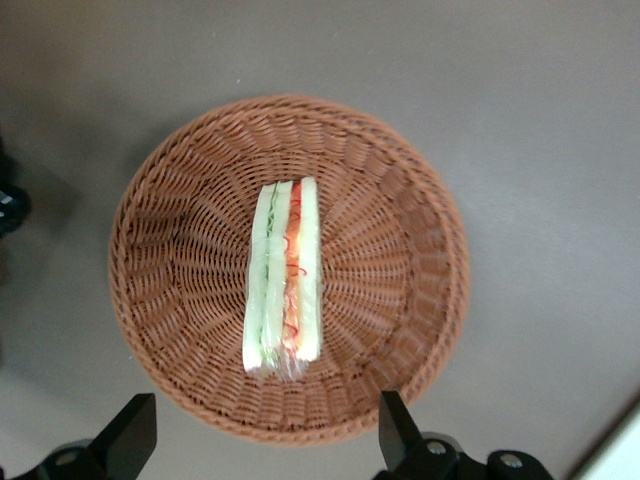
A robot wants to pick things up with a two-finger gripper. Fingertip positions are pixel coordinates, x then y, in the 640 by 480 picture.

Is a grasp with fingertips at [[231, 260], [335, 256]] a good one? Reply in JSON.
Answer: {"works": true}

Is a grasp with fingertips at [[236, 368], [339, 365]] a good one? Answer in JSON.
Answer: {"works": false, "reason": "off_balance"}

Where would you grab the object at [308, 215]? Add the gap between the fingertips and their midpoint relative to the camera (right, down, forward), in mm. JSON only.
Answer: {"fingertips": [[232, 275], [334, 271]], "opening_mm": 80, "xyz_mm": [-30, 22, 298]}

